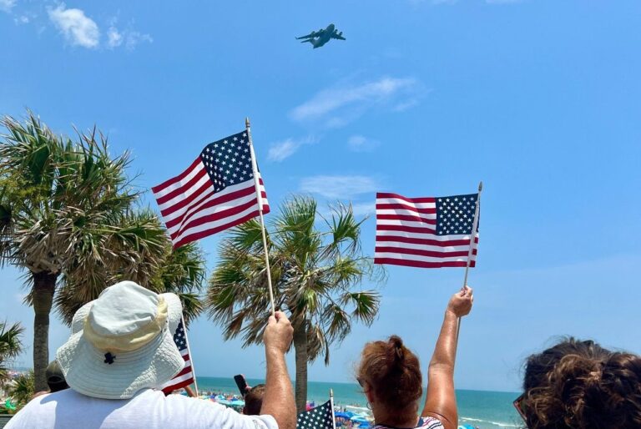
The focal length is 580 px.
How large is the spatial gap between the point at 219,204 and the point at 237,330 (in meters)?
8.77

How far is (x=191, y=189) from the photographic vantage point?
6.21 m

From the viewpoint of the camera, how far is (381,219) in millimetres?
7270

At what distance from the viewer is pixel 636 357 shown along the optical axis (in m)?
1.89

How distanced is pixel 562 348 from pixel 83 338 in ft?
5.58

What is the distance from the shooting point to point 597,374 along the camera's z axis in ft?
6.00

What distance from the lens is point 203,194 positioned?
20.0 ft

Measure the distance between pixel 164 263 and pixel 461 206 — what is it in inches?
391

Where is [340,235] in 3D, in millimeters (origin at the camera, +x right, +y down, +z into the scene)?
(461, 480, 13102)

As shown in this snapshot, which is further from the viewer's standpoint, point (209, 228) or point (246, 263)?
point (246, 263)

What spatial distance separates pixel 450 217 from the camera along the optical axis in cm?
703

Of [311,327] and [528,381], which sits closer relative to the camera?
[528,381]

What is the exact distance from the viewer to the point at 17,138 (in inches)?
460

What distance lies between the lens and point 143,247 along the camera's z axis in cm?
1284

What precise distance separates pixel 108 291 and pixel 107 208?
11417mm

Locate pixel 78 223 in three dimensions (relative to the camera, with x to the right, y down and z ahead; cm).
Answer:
(-497, 18, 1191)

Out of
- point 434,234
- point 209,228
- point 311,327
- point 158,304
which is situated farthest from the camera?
point 311,327

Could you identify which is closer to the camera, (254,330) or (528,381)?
(528,381)

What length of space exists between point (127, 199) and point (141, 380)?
1159cm

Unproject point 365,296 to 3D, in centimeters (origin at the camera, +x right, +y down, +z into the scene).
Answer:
(108, 196, 1384)

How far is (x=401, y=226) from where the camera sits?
23.7 feet

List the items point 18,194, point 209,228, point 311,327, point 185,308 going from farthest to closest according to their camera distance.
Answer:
1. point 185,308
2. point 311,327
3. point 18,194
4. point 209,228

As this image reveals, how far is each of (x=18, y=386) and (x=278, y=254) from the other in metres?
20.9
